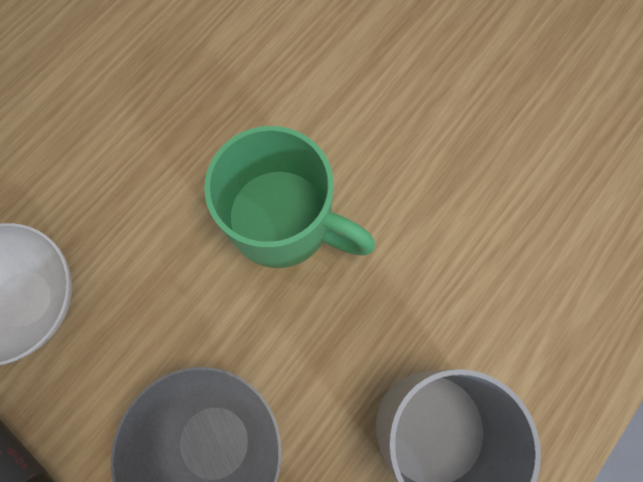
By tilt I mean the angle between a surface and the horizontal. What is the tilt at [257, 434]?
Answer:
63 degrees
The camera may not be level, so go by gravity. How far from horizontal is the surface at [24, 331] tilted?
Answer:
33 degrees
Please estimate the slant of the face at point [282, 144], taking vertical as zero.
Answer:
1 degree
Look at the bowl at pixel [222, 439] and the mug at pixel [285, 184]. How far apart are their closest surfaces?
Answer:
0.070 m
